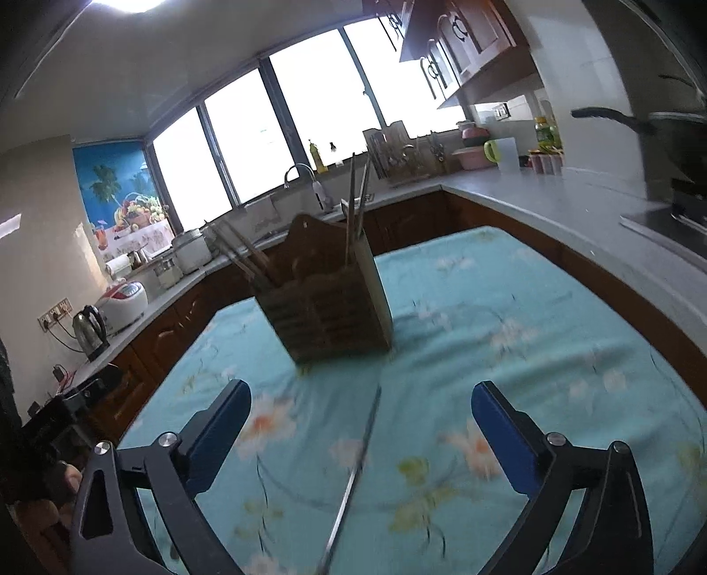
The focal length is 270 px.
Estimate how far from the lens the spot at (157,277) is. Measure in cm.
159.6 cm.
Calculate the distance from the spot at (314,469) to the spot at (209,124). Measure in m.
The distance is about 2.518 m.
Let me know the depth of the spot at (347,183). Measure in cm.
Looks like 173.1 cm.
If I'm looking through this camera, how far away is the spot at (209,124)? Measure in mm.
It's about 1662 mm away.
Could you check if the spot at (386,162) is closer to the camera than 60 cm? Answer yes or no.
No
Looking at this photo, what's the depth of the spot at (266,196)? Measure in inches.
76.1 in, roughly.
